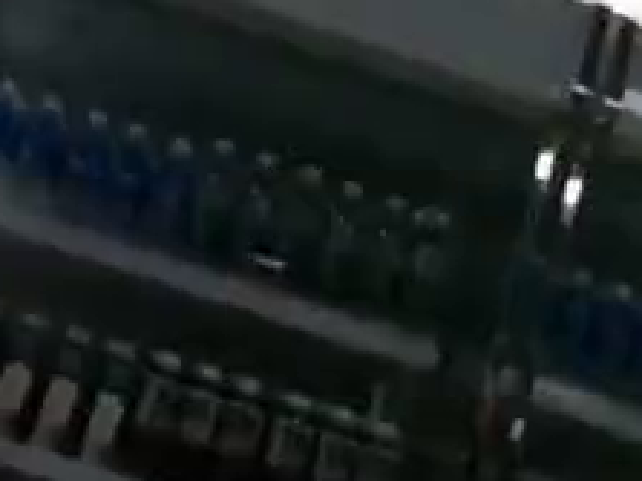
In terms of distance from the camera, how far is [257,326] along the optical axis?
1.58 m

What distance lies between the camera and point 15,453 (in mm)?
1322

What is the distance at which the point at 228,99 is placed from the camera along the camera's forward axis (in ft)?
5.53

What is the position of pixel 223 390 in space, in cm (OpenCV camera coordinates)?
(-15.4, 23.2, 147.4)

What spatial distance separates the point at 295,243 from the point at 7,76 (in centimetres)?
65.8

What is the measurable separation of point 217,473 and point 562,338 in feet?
2.04

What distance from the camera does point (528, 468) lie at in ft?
6.04

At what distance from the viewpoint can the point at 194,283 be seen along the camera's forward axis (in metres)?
1.45

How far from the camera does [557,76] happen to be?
1609mm

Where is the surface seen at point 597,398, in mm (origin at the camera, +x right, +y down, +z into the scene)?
(431, 260, 1672)

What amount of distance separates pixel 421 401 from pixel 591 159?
1.529 ft

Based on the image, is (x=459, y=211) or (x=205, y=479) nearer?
(x=205, y=479)

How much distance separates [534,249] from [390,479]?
412 millimetres

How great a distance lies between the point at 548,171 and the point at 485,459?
486 millimetres

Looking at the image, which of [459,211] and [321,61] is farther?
[459,211]

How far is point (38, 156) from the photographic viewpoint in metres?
1.49

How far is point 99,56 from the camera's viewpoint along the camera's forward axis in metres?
1.64

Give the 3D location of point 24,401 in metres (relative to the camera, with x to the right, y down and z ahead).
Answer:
(-0.441, 0.241, 1.362)

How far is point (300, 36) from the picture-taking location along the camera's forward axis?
1.50 m

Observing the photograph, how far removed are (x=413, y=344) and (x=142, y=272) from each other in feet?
1.48
